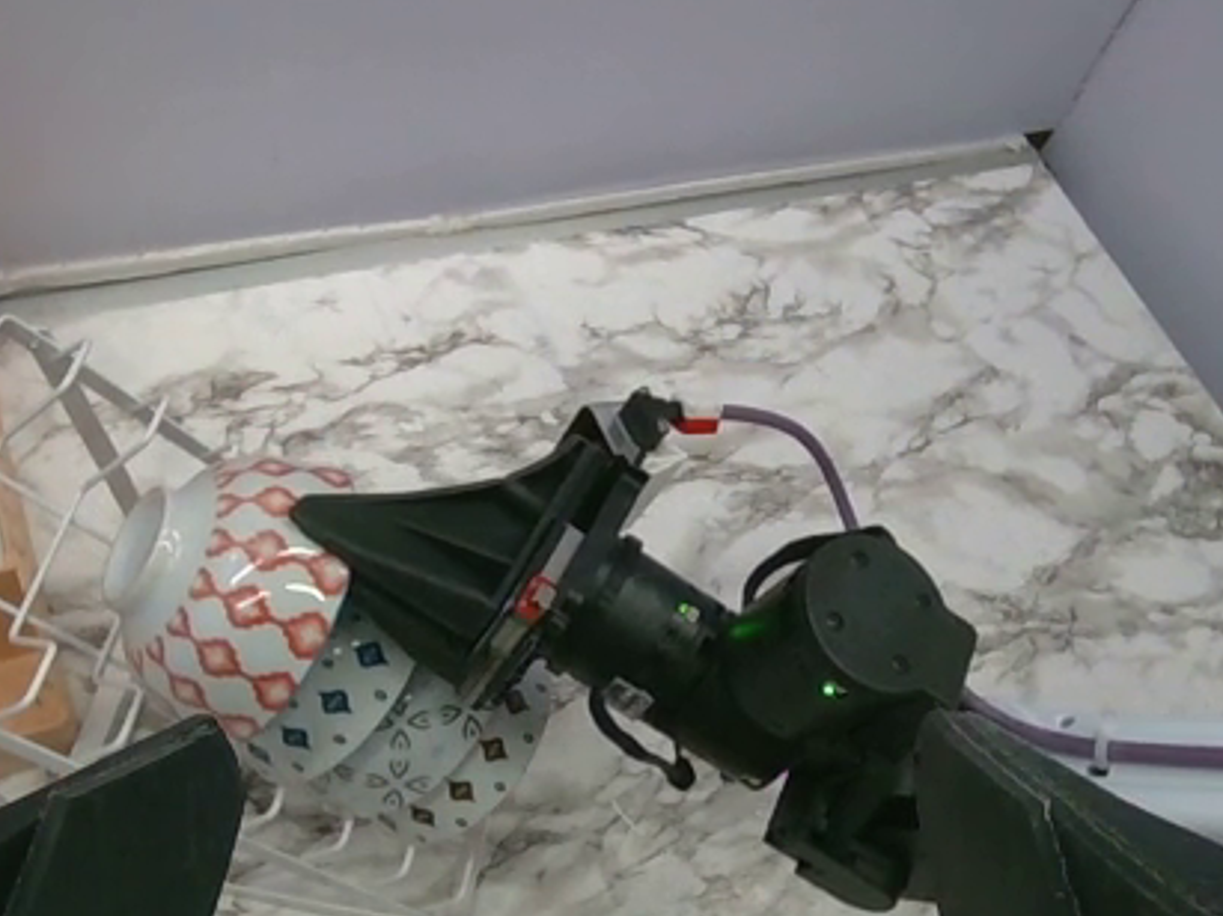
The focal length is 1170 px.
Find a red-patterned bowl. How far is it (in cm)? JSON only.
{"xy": [227, 599], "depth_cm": 40.7}
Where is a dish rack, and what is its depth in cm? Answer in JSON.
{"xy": [373, 872], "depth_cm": 58.7}
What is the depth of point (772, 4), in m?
0.766
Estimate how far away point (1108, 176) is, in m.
0.984
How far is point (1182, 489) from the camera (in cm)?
84.0
